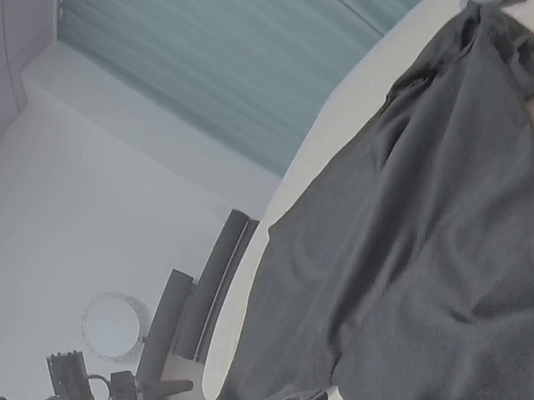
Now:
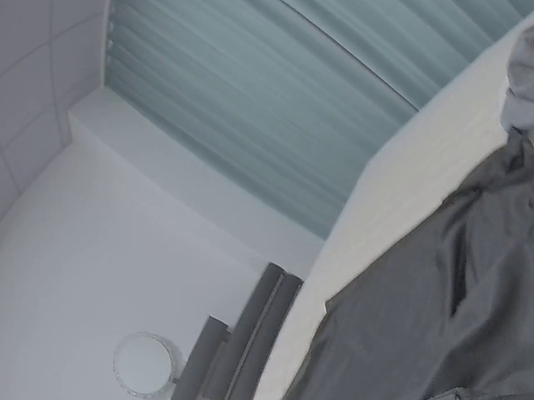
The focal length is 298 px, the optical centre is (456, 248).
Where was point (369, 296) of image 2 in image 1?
[304, 217]
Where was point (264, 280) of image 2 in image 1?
[228, 227]
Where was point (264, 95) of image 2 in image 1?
[221, 29]
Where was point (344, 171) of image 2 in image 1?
[309, 107]
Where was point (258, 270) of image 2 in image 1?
[222, 218]
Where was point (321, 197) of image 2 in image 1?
[285, 137]
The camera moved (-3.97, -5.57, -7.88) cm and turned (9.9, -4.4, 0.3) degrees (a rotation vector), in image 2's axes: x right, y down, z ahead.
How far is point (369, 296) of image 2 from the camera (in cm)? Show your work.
Same point in image 1: (304, 217)
Lens distortion: too large to triangulate
Estimated depth: about 50.2 cm
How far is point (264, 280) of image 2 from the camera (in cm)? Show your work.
Same point in image 1: (228, 227)
Lens distortion: too large to triangulate
Estimated depth: about 223.3 cm
